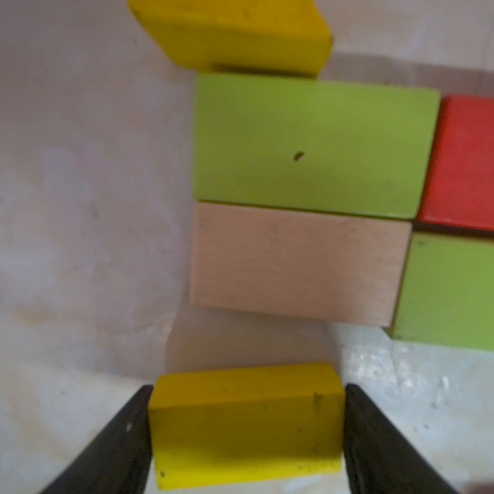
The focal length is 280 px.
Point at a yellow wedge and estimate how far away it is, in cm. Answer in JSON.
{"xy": [233, 35], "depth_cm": 5.7}
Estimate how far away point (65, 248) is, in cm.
9.7
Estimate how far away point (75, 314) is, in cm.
10.2
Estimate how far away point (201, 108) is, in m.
0.070
